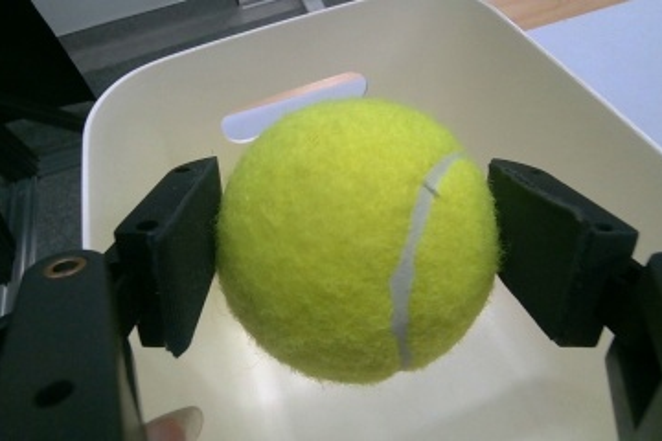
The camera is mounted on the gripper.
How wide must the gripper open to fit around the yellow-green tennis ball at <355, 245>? Approximately 6.8 cm.
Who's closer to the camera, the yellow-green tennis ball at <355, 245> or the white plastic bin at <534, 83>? The yellow-green tennis ball.
